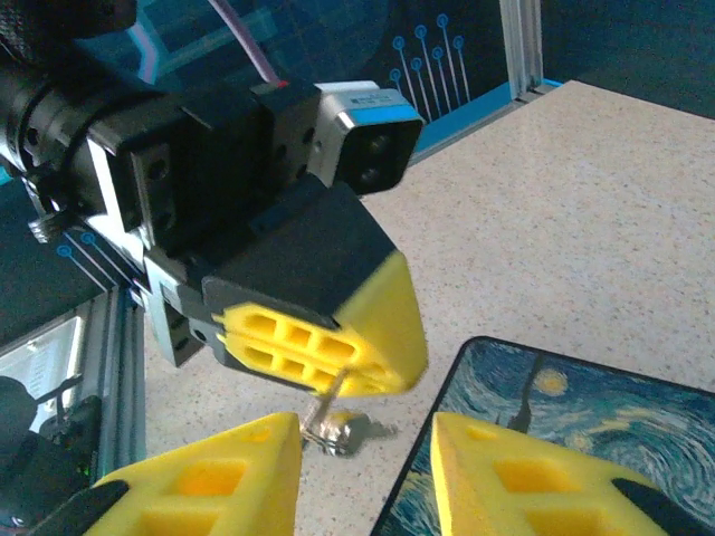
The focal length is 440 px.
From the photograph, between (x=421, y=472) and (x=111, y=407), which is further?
(x=111, y=407)

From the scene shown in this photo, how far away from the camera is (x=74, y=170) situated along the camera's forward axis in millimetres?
140

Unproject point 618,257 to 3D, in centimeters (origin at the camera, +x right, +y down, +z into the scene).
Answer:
(23.9, -1.4, 39.9)

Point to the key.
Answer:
(333,415)

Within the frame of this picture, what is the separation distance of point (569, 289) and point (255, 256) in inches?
13.70

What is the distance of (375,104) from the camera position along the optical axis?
18.3 cm

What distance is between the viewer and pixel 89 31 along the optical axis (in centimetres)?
14.4

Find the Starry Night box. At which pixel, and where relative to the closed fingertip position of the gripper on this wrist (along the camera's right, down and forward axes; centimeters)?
(559, 413), offset (10.8, 4.3, 14.5)

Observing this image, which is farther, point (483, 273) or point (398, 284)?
point (483, 273)

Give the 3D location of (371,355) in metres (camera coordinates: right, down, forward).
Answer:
(0.004, 0.024, 0.128)

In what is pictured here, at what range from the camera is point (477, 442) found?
0.075 metres

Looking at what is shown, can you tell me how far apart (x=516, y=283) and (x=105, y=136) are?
380 mm

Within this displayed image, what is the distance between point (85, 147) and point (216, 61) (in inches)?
19.11

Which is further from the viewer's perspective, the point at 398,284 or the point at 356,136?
the point at 356,136

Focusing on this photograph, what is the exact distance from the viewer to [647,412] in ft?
0.732

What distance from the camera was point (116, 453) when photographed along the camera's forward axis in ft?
1.421

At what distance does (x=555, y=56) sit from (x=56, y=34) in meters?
0.701

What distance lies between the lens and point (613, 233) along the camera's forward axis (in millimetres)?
421

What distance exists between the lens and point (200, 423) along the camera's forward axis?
425 mm
